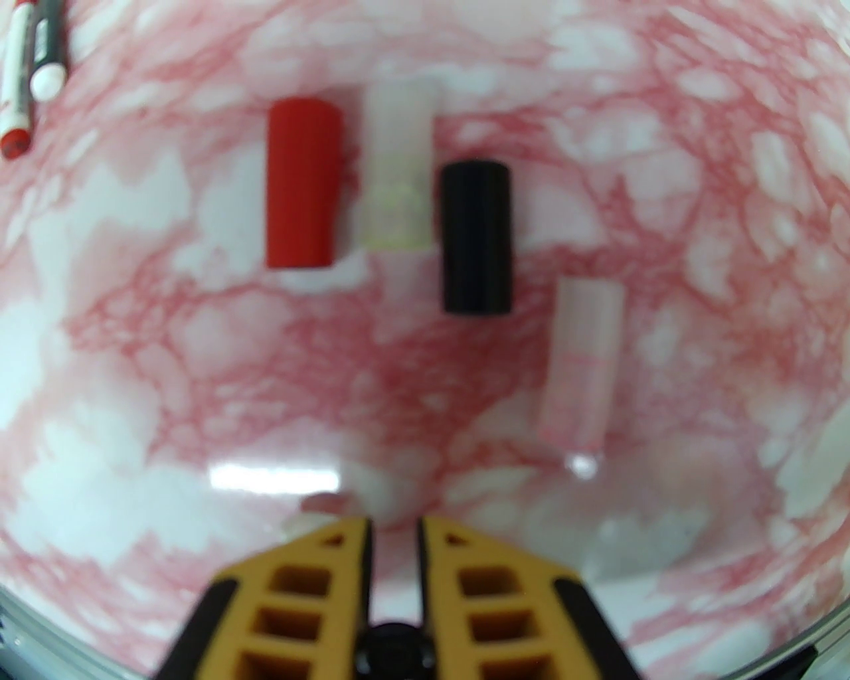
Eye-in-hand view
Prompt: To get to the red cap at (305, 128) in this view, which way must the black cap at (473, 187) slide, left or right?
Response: left

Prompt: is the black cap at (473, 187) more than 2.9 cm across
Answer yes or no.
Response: no

